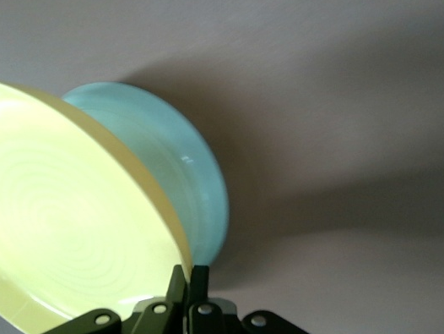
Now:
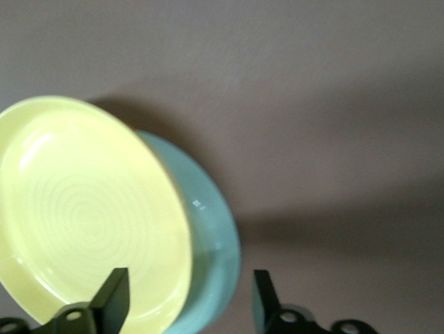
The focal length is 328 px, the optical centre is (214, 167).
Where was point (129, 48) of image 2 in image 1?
out of view
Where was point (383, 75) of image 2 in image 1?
[354, 8]
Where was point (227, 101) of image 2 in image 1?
[201, 47]
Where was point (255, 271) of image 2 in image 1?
on the gripper
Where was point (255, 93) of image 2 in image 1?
[227, 37]
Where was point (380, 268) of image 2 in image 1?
[357, 207]
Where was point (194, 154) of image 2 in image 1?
[173, 104]
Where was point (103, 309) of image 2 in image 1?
on the gripper
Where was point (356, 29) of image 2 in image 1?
out of view
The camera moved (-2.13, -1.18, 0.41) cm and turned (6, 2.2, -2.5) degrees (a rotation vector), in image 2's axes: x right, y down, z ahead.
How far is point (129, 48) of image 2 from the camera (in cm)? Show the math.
In image 1: out of view, so can't triangulate
Estimated depth ≈ 21.4 cm
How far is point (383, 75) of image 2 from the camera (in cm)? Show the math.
In image 1: (354, 8)
Lens distortion: small
Without the rotation = (354, 8) rotated by (-6, -2.2, 2.5) degrees = (339, 56)
Disparity in x = 339 - 383 = -44 px
Pixels from centre = 339 - 214 = 125 px
Depth = (focal length × move right - pixels from centre × move ahead) / disparity = (328 × (-2.13) - 125 × 0.41) / (-44) = (-698.64 - 51.25) / (-44) = -749.89 / (-44) = 17.0 cm
